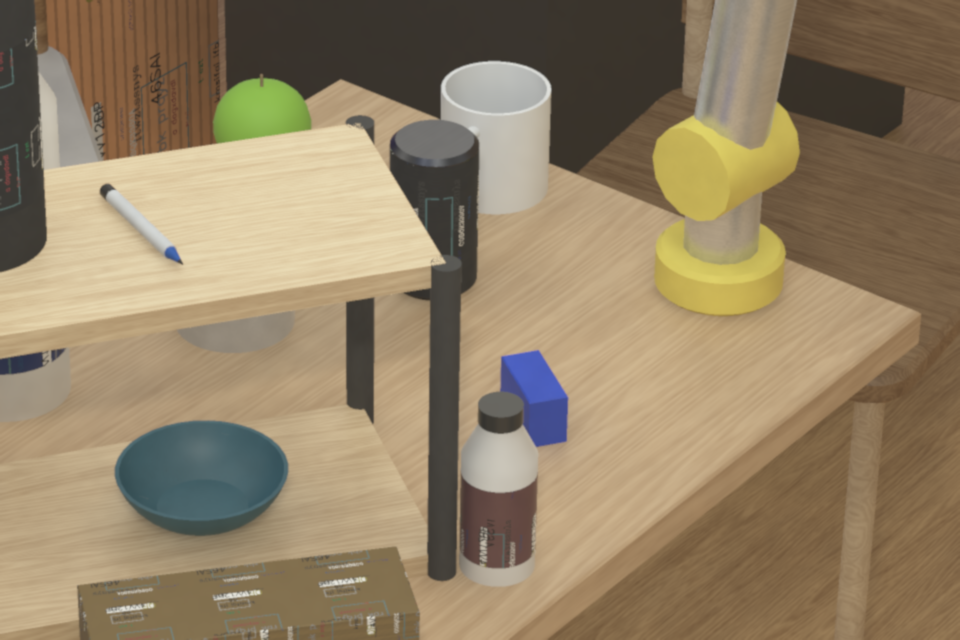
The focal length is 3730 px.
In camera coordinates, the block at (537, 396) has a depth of 260 cm.
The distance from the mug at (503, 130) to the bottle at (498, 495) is 48 cm.
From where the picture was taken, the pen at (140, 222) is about 238 cm away.
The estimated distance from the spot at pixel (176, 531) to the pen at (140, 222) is 22 cm.
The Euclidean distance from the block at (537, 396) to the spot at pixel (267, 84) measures 44 cm.
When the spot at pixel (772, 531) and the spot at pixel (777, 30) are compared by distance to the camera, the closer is the spot at pixel (777, 30).
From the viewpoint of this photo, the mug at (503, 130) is 284 cm away.
